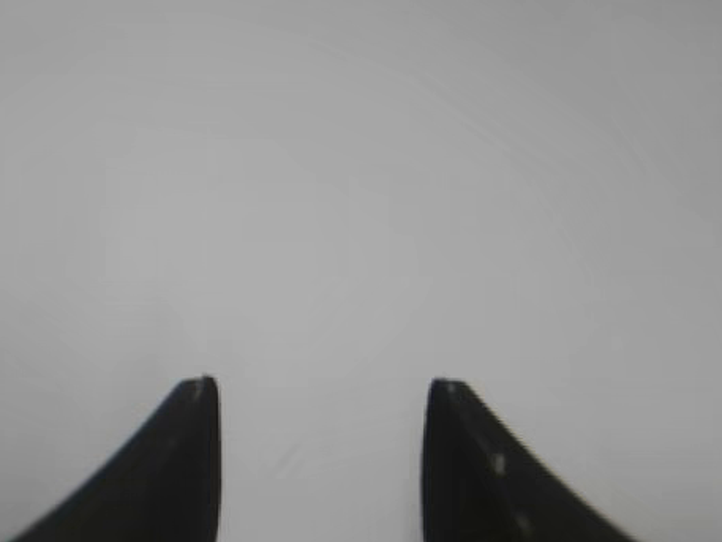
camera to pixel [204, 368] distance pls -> 31.3cm
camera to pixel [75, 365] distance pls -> 29.6cm
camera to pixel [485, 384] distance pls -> 35.4cm
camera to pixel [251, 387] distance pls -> 31.6cm
